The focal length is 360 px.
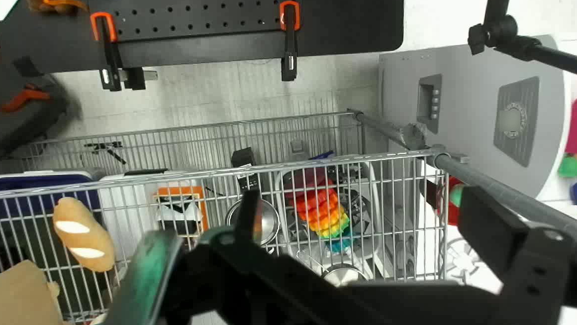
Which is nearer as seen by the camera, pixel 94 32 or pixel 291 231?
pixel 94 32

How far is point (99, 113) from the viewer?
51.57 inches

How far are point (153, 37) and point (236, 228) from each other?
1.632 feet

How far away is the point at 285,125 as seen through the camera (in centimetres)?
128.4

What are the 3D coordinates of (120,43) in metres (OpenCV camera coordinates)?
(-0.248, -0.176, 0.546)

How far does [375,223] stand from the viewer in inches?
45.27

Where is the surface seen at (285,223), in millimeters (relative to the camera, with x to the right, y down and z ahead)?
(-9, 180, 1072)

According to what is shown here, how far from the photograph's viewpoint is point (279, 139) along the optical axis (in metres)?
1.29

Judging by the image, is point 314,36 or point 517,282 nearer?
point 517,282

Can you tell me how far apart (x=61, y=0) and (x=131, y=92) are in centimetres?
82.7

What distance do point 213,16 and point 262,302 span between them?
20.34 inches

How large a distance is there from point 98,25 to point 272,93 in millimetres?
789

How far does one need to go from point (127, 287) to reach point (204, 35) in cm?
50.8

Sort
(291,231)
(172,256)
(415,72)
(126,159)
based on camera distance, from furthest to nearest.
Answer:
(126,159)
(291,231)
(415,72)
(172,256)

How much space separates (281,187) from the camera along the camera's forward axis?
110.3 centimetres

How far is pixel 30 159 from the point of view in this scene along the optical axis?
132.2 centimetres

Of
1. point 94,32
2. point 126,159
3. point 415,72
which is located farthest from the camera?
point 126,159

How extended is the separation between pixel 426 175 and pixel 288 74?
304 mm

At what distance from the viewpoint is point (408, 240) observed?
1074 mm

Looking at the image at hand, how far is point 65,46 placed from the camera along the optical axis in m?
0.55

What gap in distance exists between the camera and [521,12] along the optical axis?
1.24 m

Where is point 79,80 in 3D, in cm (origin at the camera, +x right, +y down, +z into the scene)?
(-72.4, -28.3, 128.4)
